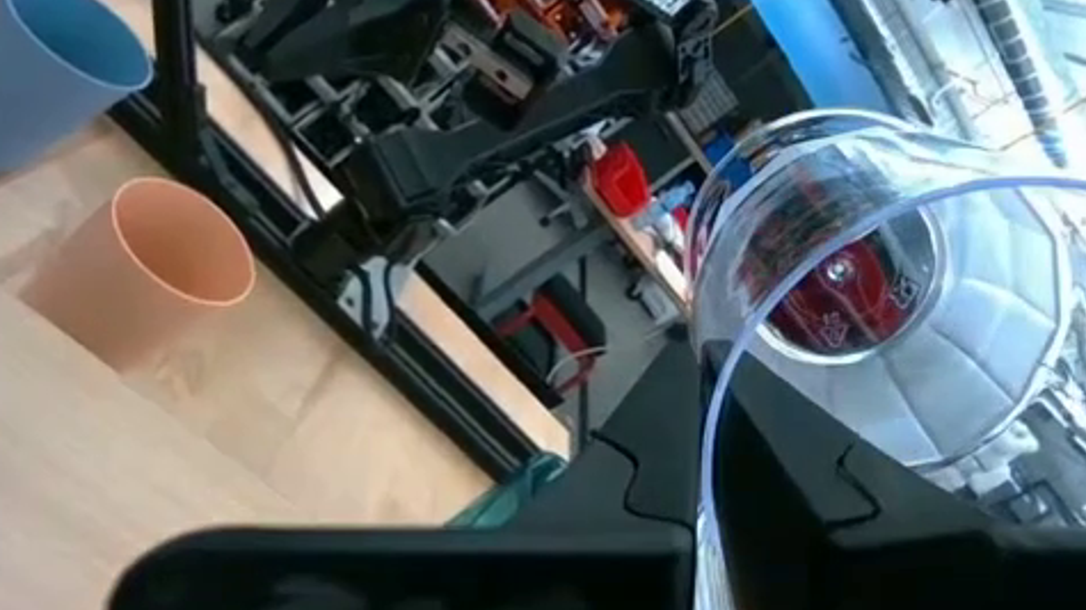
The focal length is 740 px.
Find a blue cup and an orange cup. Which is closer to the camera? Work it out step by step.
Blue cup: at (53, 60), depth ≈ 39.4 cm
Orange cup: at (104, 279), depth ≈ 33.7 cm
Depths: 33.7 < 39.4
Closer to the camera: orange cup
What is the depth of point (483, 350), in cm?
83.6
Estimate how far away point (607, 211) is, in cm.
226.9
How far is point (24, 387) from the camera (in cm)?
23.9
